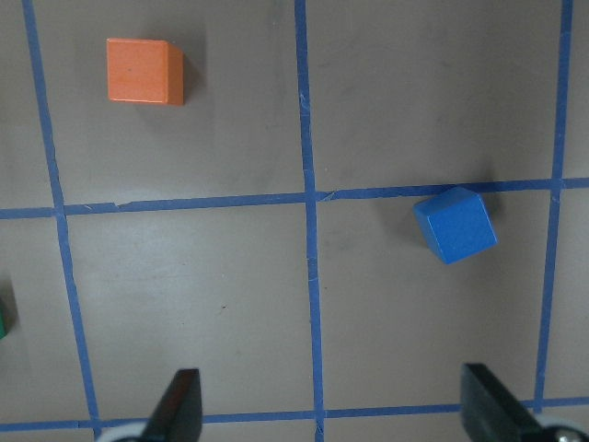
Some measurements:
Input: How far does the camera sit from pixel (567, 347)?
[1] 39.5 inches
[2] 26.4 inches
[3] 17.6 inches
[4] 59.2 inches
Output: 3
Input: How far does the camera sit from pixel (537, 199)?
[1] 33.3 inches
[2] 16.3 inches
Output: 2
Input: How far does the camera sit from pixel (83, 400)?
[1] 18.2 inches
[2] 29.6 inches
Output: 1
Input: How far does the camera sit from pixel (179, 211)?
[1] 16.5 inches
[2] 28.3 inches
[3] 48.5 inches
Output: 1
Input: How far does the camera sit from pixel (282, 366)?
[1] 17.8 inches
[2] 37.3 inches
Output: 1
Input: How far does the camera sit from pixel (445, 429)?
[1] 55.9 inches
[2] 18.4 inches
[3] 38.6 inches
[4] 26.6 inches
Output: 2
